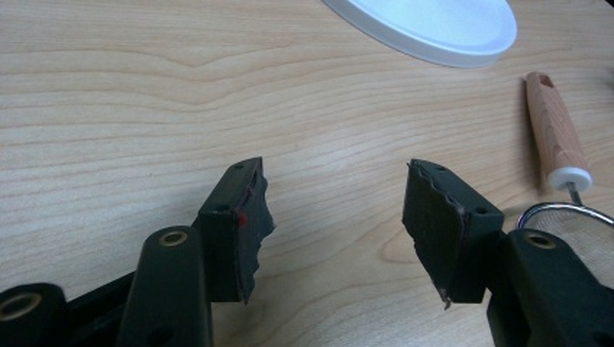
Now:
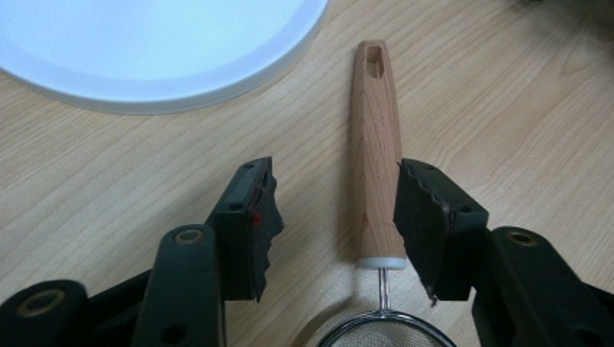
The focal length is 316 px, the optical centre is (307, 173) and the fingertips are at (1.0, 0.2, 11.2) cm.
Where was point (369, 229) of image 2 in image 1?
[563, 152]
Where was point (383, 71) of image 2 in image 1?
[552, 87]
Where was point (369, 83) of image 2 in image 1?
[546, 87]
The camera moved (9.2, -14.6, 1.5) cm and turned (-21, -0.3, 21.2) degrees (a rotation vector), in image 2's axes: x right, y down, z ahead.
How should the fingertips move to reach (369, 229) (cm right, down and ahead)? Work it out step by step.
In image 1: (563, 152)
Lens distortion: small
With the camera's turn undone = (563, 152) rotated by (21, 0.3, -21.2) degrees = (555, -84)
Shift in y = -84 - 229 = -313 px
Pixels from centre = -84 - 173 = -257 px
Depth = (focal length * move down - pixels from centre * move ahead) / shift = (316 * (-14.6) - (-257) * 1.5) / (-313) = (-4613.6 - (-385.5)) / (-313) = -4228.1 / (-313) = 13.5 cm
Right of the camera = (x - centre x) * depth / focal length = (369 - 307) * 13.5 / 316 = 2.6 cm
Down from the camera = (y - centre y) * depth / focal length = (229 - 173) * 13.5 / 316 = 2.4 cm
Offset = (right, down, depth) - fingertips = (2.6, 2.4, 13.5) - (1.0, 0.2, 11.2) = (1.6, 2.2, 2.3) cm
Would closing now pinch that exact spot? no
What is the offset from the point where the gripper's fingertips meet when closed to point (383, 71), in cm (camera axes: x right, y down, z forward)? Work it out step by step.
In image 1: (552, 87)
Lens distortion: small
With the camera's turn undone = (552, 87) rotated by (21, 0.3, -21.2) degrees = (535, -174)
Shift in y = -174 - 71 = -245 px
Pixels from centre = -174 - 173 = -347 px
Depth = (focal length * move down - pixels from centre * move ahead) / shift = (316 * (-14.6) - (-347) * 1.5) / (-245) = (-4613.6 - (-520.5)) / (-245) = -4093.1 / (-245) = 16.7 cm
Right of the camera = (x - centre x) * depth / focal length = (383 - 307) * 16.7 / 316 = 4.0 cm
Down from the camera = (y - centre y) * depth / focal length = (71 - 173) * 16.7 / 316 = -5.4 cm
Offset = (right, down, depth) - fingertips = (4.0, -5.4, 16.7) - (1.0, 0.2, 11.2) = (3.0, -5.6, 5.5) cm
Would closing now pinch that exact spot? no
